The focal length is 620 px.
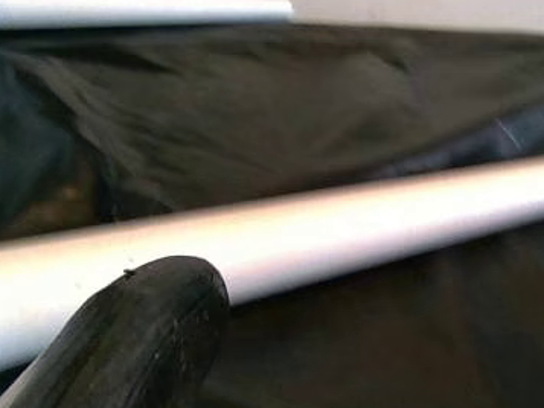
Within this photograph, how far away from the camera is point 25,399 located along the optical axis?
6.5 centimetres

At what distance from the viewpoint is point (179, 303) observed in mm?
81

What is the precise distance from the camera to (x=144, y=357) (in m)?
0.071

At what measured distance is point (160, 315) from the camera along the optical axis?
78mm

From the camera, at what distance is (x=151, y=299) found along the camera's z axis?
8.0cm

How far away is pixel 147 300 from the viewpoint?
7.9 centimetres

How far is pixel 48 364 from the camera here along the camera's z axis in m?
0.070

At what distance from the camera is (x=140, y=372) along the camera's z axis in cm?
7.0
